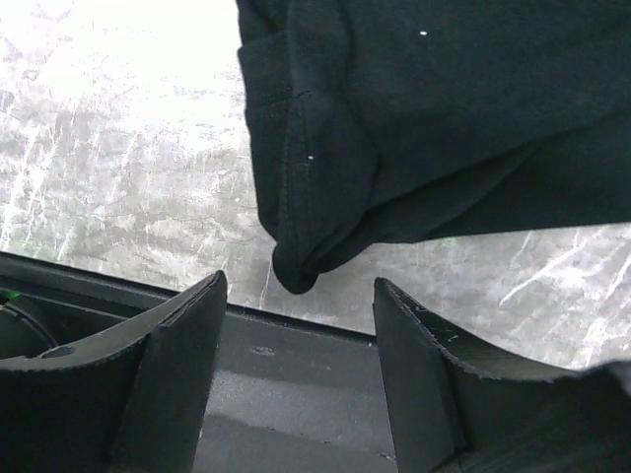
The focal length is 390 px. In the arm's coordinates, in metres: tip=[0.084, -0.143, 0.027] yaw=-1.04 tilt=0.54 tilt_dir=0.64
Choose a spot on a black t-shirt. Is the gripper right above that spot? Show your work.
Black t-shirt: pixel (434, 118)
Spot straight below the gripper: (302, 271)
Gap right in the image ~ 0.048 m
Gap up in the image ~ 0.061 m
Image right, in the arm's axes = (cos(yaw), sin(yaw)) = (cos(-1.04), sin(-1.04)) = (0.506, -0.862)
Image up, in the arm's axes = (-sin(yaw), cos(yaw)) = (0.862, 0.506)
Move = gap right * image right + gap up * image up = 0.048 * (0.506, -0.862) + 0.061 * (0.862, 0.506) = (0.077, -0.011) m
Target = tip + move = (0.084, -0.143) + (0.077, -0.011) = (0.161, -0.154) m
Distance to move = sqrt(0.077**2 + (-0.011)**2) = 0.078 m
Lined up (within 0.02 m)? 0.078 >= 0.02, so no
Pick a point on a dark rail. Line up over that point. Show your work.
Dark rail: pixel (296, 365)
Spot straight below the gripper: (302, 271)
Gap right in the image ~ -0.004 m
Gap up in the image ~ -0.056 m
Image right, in the arm's axes = (cos(yaw), sin(yaw)) = (cos(-1.04), sin(-1.04)) = (0.506, -0.862)
Image up, in the arm's axes = (-sin(yaw), cos(yaw)) = (0.862, 0.506)
Move = gap right * image right + gap up * image up = -0.004 * (0.506, -0.862) + (-0.056) * (0.862, 0.506) = (-0.050, -0.025) m
Target = tip + move = (0.084, -0.143) + (-0.050, -0.025) = (0.034, -0.168) m
Distance to move = sqrt((-0.050)**2 + (-0.025)**2) = 0.056 m
Lined up to begin with (within 0.02 m)? 0.056 >= 0.02, so no
